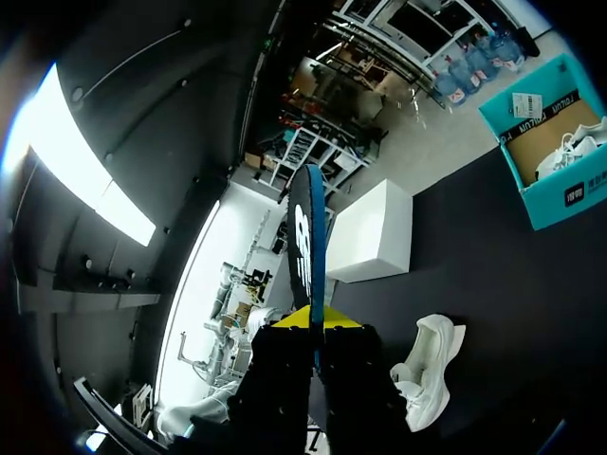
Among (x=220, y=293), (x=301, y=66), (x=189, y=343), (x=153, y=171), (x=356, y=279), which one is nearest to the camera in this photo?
(x=356, y=279)

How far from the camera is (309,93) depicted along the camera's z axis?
4326 mm

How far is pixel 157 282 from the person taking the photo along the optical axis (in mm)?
3528

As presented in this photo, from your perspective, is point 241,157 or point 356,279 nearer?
point 356,279

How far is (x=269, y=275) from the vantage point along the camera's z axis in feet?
12.161

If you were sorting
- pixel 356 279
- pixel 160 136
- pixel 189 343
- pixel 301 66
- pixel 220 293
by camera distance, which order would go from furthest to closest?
1. pixel 301 66
2. pixel 189 343
3. pixel 160 136
4. pixel 220 293
5. pixel 356 279

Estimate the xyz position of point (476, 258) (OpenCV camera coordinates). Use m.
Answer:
(0.383, 0.060, 0.366)

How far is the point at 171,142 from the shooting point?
246.0 centimetres

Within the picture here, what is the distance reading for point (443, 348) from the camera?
284 millimetres

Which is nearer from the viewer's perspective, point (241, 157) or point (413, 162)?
point (413, 162)

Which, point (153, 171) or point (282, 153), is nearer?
point (153, 171)

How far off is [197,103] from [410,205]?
12.236ft

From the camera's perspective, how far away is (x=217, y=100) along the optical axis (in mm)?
2756

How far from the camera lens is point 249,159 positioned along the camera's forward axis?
4630mm

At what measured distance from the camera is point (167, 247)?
3.808m

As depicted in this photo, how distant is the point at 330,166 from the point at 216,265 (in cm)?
350.7

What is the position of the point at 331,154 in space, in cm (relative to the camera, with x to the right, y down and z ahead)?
(26.4, -152.4, 361.9)

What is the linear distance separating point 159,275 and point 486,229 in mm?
5383

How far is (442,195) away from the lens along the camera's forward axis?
0.553 m

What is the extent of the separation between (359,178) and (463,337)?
3.525 metres

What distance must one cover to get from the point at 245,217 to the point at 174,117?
3023 mm

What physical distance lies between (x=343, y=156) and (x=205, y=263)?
12.666 ft

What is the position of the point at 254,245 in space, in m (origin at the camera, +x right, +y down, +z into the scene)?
(-1.306, 0.243, 3.987)
